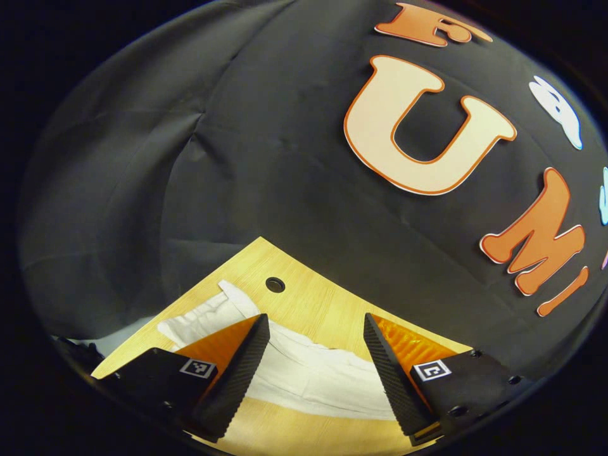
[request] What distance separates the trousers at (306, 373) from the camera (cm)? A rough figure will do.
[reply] Approx. 35cm
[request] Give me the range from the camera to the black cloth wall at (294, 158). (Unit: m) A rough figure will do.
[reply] Approx. 0.48m
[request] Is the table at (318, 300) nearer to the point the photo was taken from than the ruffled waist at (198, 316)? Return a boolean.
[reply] False
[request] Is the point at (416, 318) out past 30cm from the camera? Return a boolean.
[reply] True
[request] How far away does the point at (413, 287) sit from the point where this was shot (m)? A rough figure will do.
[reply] Approx. 0.53m
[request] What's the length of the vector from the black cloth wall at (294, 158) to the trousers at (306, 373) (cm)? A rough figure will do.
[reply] Approx. 59cm
